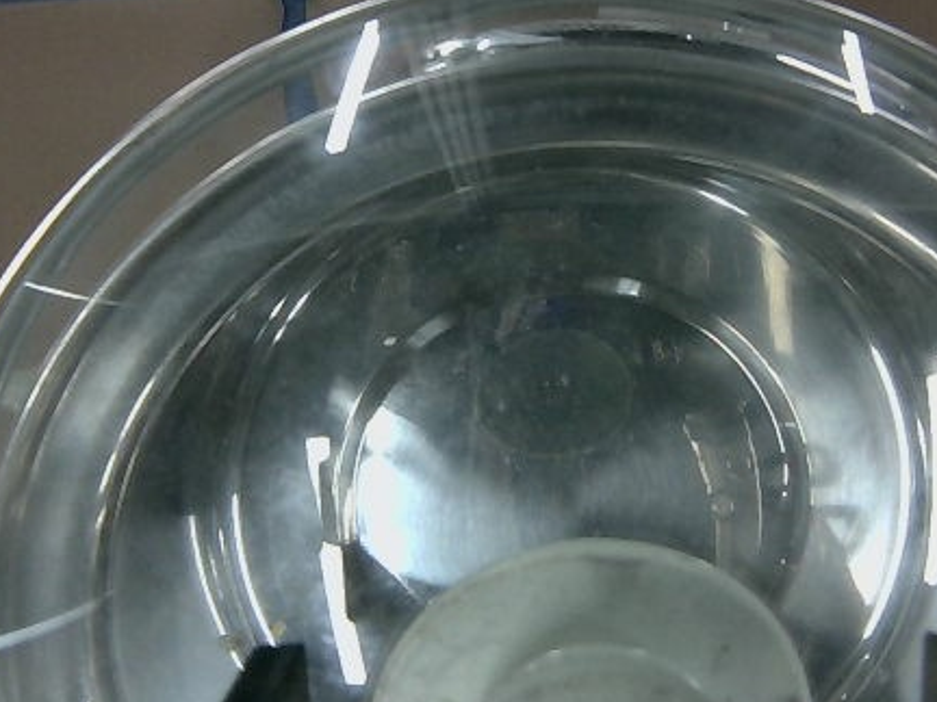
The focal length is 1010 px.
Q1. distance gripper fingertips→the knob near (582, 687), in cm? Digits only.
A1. 1.9

